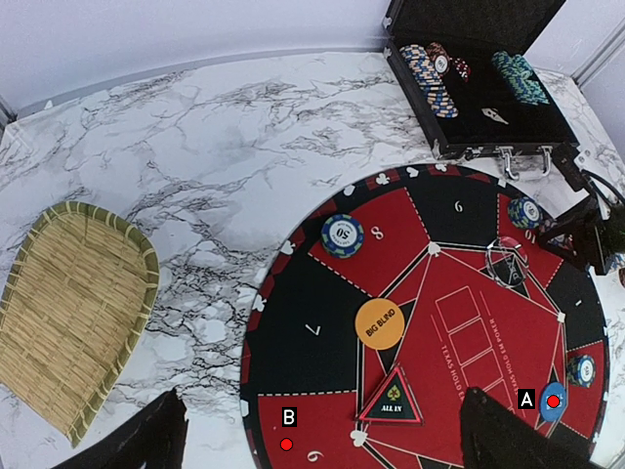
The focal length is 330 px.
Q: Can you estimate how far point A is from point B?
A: 31 cm.
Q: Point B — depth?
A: 25 cm.
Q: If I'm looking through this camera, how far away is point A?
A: 29 cm.
